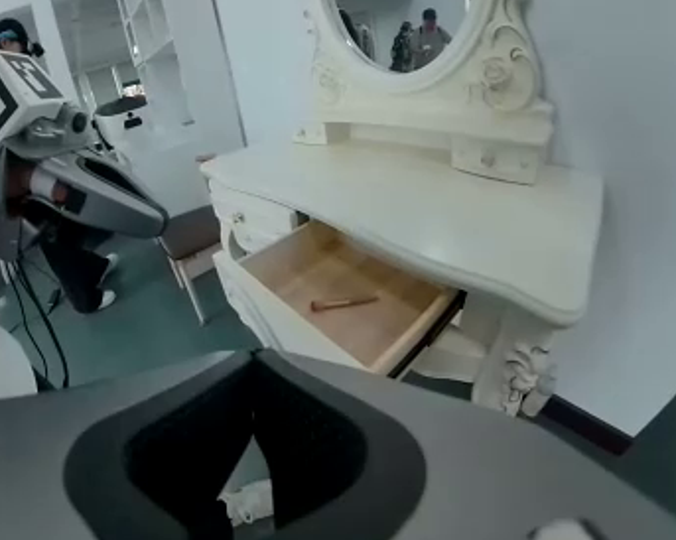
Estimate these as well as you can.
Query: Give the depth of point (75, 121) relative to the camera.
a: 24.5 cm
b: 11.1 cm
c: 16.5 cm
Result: c
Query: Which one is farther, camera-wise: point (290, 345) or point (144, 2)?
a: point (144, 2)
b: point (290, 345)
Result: a
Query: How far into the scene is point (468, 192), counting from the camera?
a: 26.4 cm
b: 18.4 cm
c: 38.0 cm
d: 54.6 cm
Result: d
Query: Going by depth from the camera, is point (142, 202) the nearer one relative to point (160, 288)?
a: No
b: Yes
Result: b
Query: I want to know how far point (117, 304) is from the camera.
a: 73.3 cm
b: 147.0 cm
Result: b
